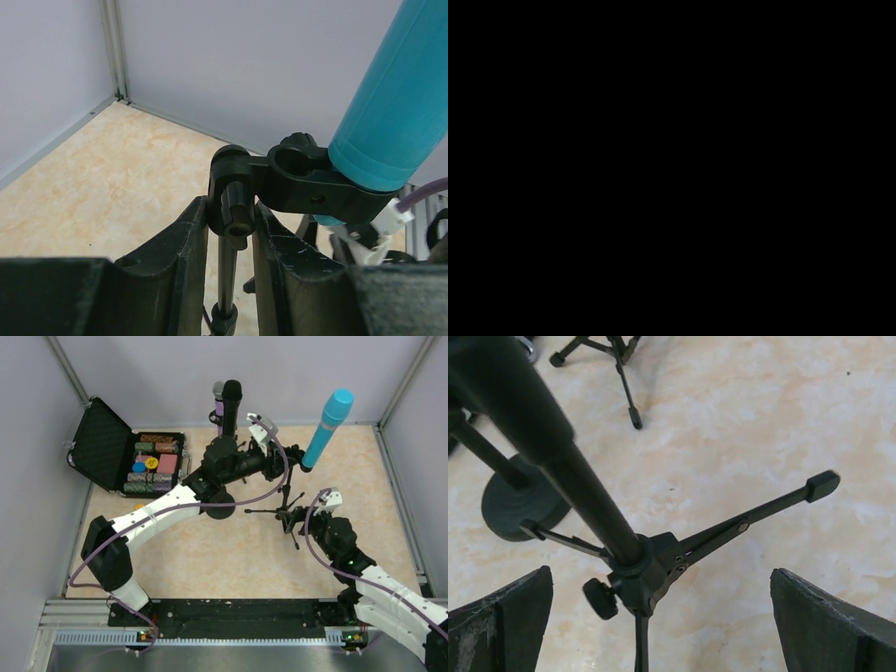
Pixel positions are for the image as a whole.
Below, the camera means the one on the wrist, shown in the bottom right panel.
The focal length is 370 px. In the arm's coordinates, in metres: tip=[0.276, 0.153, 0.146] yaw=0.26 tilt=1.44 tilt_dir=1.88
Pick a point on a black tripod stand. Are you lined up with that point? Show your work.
Black tripod stand: at (650, 566)
Spot straight below the gripper: (720, 652)
Offset right in the image ≈ -0.009 m
Offset up in the image ≈ 0.012 m
Image right, in the arm's axes = (cos(yaw), sin(yaw)) = (cos(0.26), sin(0.26)) = (0.966, 0.257)
Image up, in the arm's axes = (-sin(yaw), cos(yaw)) = (-0.257, 0.966)
Move = offset right × image right + offset up × image up = -0.009 × (0.966, 0.257) + 0.012 × (-0.257, 0.966) = (-0.012, 0.009) m
New position = tip + move = (0.276, 0.153) + (-0.012, 0.009) = (0.264, 0.162) m
Distance to move = √((-0.012)² + 0.009²) = 0.015 m
Lined up (within 0.02 m)? 0.015 < 0.02, so yes
